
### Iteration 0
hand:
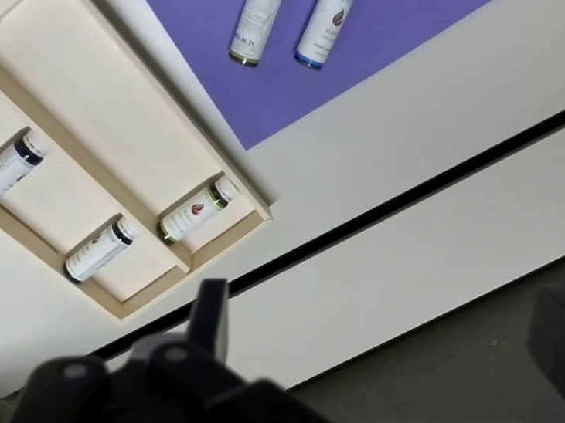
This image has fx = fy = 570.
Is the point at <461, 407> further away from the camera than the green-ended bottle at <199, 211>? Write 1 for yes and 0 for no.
1

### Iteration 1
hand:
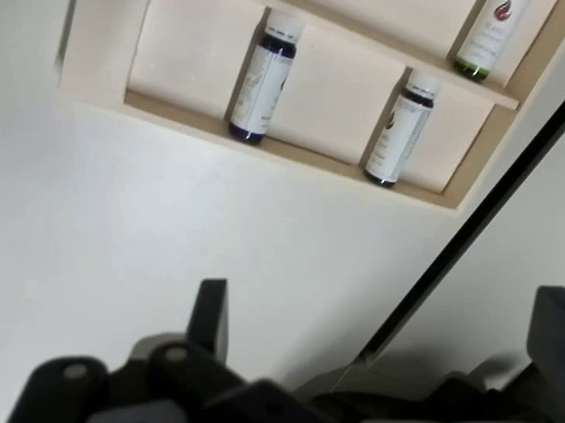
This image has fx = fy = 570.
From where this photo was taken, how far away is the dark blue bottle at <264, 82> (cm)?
34.5

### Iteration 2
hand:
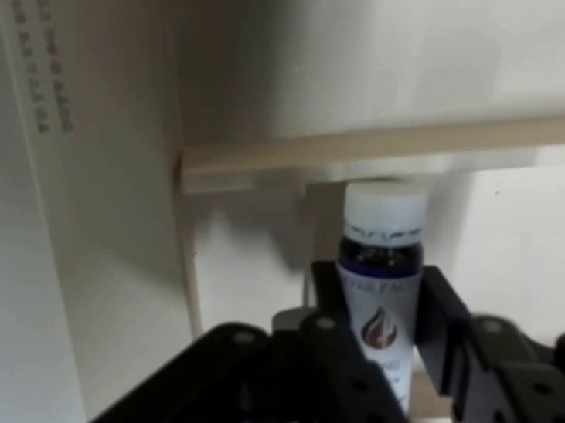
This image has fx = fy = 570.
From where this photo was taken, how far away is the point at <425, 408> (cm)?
18.3
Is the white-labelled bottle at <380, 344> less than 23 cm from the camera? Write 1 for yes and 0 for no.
1
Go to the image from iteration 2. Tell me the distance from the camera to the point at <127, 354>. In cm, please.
16.3
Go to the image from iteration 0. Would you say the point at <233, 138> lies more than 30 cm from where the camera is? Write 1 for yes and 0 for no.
1
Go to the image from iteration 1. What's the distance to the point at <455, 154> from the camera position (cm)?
41.5
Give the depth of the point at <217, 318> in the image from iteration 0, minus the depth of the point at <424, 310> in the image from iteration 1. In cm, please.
-35.4
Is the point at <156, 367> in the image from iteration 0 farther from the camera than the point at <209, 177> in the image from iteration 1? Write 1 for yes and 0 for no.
0
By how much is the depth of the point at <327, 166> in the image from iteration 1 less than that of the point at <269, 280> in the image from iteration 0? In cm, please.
16.9
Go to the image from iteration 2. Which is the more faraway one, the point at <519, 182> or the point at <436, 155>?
point at <519, 182>
